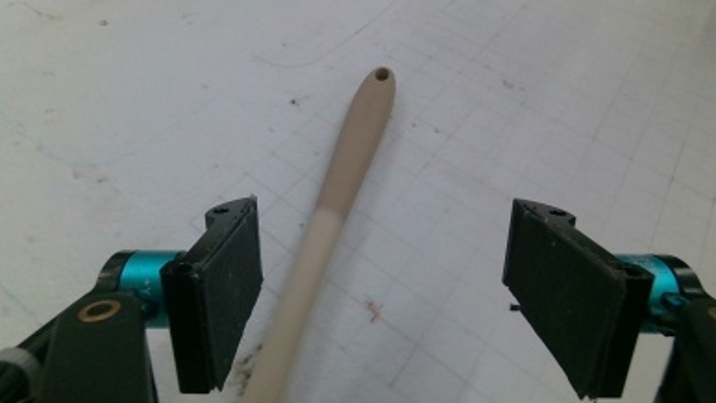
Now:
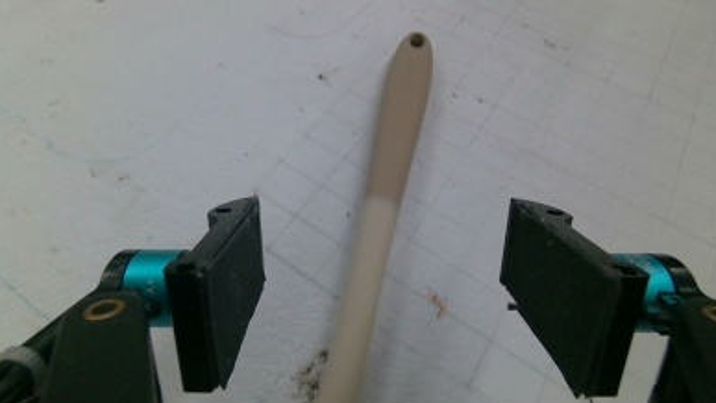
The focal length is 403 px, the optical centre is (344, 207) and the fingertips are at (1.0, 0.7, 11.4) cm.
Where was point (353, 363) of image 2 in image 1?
[286, 357]
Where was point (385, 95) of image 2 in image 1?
[348, 121]
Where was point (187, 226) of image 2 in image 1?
[154, 226]
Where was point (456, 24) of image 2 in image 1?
[423, 63]
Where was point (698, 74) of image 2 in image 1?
[641, 120]
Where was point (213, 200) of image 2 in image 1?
[181, 204]
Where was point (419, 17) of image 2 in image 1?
[390, 54]
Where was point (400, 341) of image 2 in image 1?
[334, 340]
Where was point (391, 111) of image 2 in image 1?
[350, 135]
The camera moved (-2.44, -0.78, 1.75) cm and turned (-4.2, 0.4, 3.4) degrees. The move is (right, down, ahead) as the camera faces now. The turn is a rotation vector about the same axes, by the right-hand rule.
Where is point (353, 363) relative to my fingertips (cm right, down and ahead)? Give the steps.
Match in image 1: (286, 357)
Lens distortion: small
Corrected for the turn = (286, 357) rotated by (4.2, -0.4, -3.4) degrees = (292, 327)
Disparity in x = 292 - 353 = -61 px
Pixels from centre = 292 - 344 = -52 px
Depth = (focal length * move right - pixels from centre * move ahead) / disparity = (403 * (-2.44) - (-52) * 1.75) / (-61) = (-983.32 - (-91)) / (-61) = -892.32 / (-61) = 14.6 cm
Right of the camera = (x - centre x) * depth / focal length = (353 - 344) * 14.6 / 403 = 0.3 cm
Down from the camera = (y - centre y) * depth / focal length = (363 - 207) * 14.6 / 403 = 5.7 cm
Offset = (right, down, depth) - fingertips = (0.3, 5.7, 14.6) - (1.0, 0.7, 11.4) = (-0.7, 5.0, 3.2) cm
Would closing now pinch that exact spot? no
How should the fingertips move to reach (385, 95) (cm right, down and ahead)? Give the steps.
Match in image 1: (348, 121)
Lens distortion: small
Corrected for the turn = (348, 121) rotated by (4.2, -0.4, -3.4) degrees = (339, 90)
Disparity in x = 339 - 385 = -46 px
Pixels from centre = 339 - 344 = -5 px
Depth = (focal length * move right - pixels from centre * move ahead) / disparity = (403 * (-2.44) - (-5) * 1.75) / (-46) = (-983.32 - (-8.75)) / (-46) = -974.57 / (-46) = 21.2 cm
Right of the camera = (x - centre x) * depth / focal length = (385 - 344) * 21.2 / 403 = 2.2 cm
Down from the camera = (y - centre y) * depth / focal length = (95 - 207) * 21.2 / 403 = -5.9 cm
Offset = (right, down, depth) - fingertips = (2.2, -5.9, 21.2) - (1.0, 0.7, 11.4) = (1.2, -6.6, 9.8) cm
Would closing now pinch that exact spot? no
